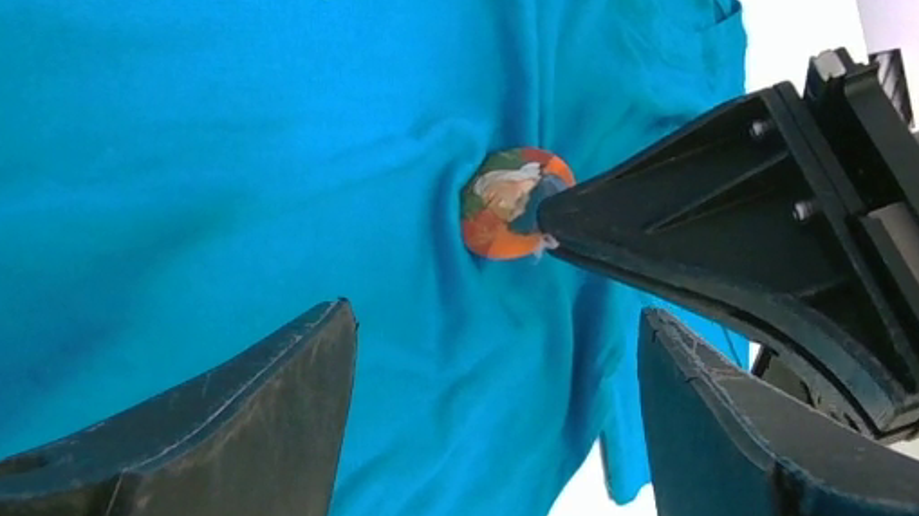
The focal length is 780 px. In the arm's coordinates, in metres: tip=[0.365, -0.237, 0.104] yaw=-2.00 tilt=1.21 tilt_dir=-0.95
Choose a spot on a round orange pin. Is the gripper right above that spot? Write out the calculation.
Round orange pin: at (506, 201)
Spot straight below the gripper: (229, 307)
Error right in the picture ≈ 0.092 m
Error up in the picture ≈ 0.034 m
Picture right, in the arm's axes = (cos(yaw), sin(yaw)) = (cos(-2.00), sin(-2.00)) = (-0.416, -0.909)
Picture up, in the arm's axes = (-sin(yaw), cos(yaw)) = (0.909, -0.416)
Move = error right × picture right + error up × picture up = 0.092 × (-0.416, -0.909) + 0.034 × (0.909, -0.416) = (-0.007, -0.098) m
New position = tip + move = (0.365, -0.237) + (-0.007, -0.098) = (0.358, -0.335) m
Length of the move = √((-0.007)² + (-0.098)²) = 0.098 m
Lined up (within 0.02 m)? 0.098 ≥ 0.02, so no
